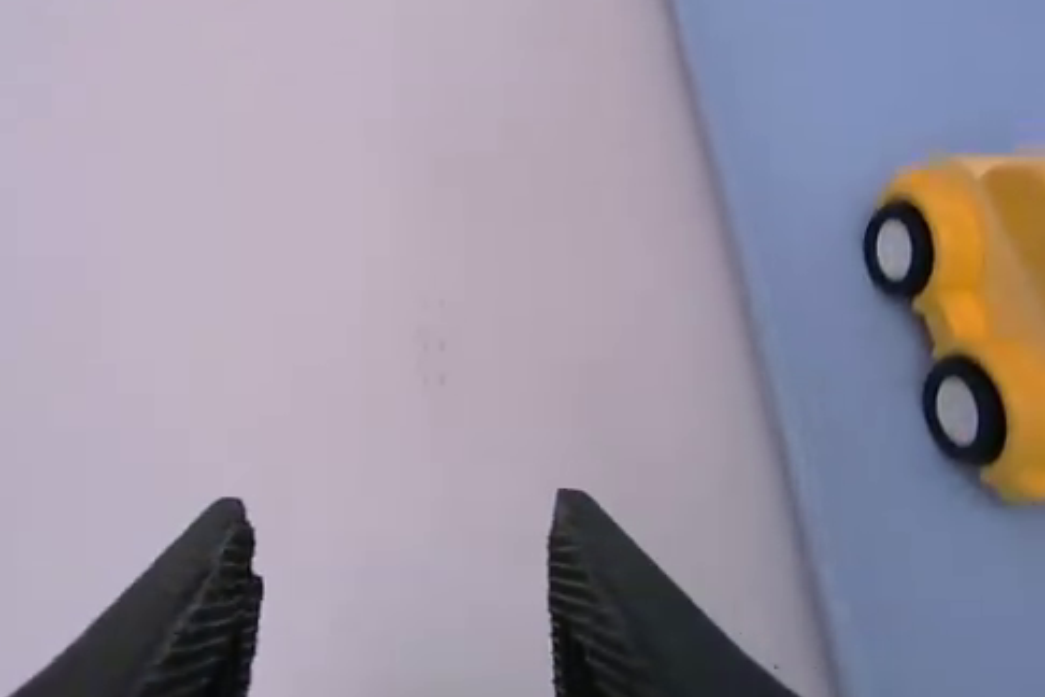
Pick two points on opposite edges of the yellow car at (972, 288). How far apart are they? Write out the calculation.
True span ≈ 8.8 cm
Edge pixels: (972, 158), (972, 465)
Span in the image = 465 − 158 = 307 px
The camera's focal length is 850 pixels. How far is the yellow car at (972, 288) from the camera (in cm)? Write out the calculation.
Depth = focal length × true span ÷ span in the image = 850 × 8.8 ÷ 307 = 24.4 cm
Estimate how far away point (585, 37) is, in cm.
31.4
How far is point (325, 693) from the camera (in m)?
0.208
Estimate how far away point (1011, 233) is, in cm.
23.1
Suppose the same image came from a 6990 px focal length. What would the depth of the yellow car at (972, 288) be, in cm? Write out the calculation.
Depth = focal length × true span ÷ span in the image = 6990 × 8.8 ÷ 307 = 200.4 cm
